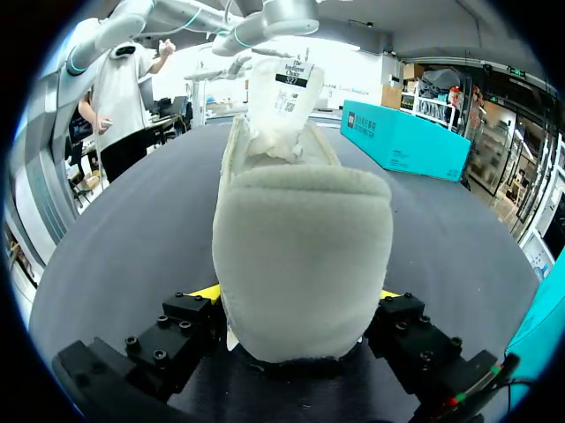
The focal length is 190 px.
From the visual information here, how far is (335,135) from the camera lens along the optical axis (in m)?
0.609

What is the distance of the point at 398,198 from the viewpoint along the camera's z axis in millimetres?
273

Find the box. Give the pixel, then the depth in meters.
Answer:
[406, 136], 0.322 meters

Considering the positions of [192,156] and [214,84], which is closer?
[192,156]

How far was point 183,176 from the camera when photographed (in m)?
0.294

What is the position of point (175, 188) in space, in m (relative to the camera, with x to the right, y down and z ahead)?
(-0.199, -0.048, 0.261)

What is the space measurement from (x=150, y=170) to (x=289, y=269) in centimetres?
44.9

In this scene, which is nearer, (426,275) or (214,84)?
(426,275)

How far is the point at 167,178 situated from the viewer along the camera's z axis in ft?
0.955

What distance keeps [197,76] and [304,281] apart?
202.4 cm

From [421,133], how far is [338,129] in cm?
46.2

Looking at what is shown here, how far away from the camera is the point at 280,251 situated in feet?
0.182

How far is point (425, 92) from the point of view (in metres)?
2.260

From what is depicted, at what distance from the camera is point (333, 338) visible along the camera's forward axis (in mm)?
62

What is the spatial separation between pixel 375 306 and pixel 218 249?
6.6cm

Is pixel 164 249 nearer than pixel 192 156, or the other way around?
pixel 164 249

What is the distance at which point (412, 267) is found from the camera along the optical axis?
0.160 meters

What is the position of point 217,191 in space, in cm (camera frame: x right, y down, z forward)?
(-11.3, -3.7, 25.4)
